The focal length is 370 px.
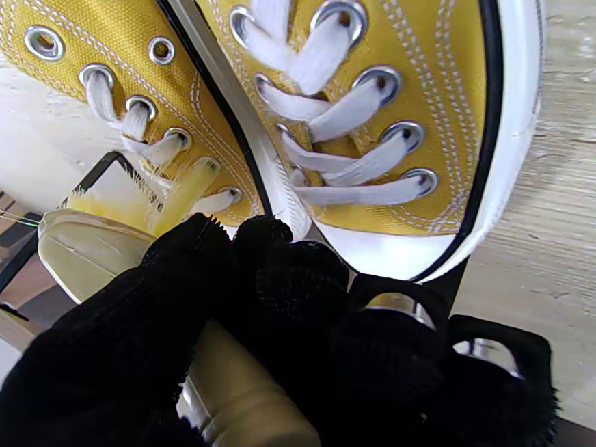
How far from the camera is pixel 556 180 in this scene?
148mm

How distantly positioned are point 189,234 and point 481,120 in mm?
74

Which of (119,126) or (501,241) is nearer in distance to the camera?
(119,126)

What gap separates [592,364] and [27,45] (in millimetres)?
319

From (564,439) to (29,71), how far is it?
44.3 cm

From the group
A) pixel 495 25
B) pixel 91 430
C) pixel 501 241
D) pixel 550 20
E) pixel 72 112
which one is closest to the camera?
pixel 91 430

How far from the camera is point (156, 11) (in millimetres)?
115

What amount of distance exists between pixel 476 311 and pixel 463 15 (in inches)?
8.26

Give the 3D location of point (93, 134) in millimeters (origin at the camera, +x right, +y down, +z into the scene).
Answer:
(-179, -77, 314)

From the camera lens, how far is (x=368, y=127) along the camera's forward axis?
3.88 inches

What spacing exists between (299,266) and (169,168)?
10.2 cm

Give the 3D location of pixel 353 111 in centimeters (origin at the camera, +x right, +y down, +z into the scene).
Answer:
(1.3, -2.7, 9.4)

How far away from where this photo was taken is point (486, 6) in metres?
0.074

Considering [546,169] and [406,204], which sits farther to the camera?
[546,169]

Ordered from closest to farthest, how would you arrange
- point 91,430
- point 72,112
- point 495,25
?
1. point 91,430
2. point 495,25
3. point 72,112

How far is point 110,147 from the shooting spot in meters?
0.318

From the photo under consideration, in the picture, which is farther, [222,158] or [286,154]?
[222,158]

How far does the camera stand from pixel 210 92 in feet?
0.454

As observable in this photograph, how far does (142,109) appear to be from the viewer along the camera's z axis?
0.448 feet

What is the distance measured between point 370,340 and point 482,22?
0.207ft

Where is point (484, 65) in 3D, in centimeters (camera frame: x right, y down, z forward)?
(3.8, -3.2, 8.3)

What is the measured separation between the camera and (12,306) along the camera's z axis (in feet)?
0.827

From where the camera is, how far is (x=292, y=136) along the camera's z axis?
0.112 m
